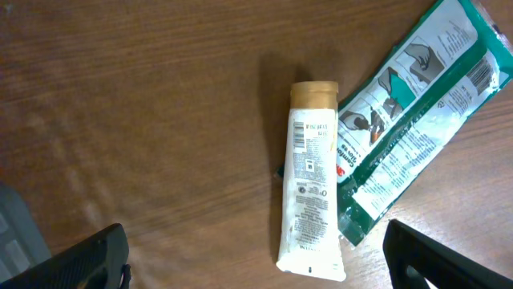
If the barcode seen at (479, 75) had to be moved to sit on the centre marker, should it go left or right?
left
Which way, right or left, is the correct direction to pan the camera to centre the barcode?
right
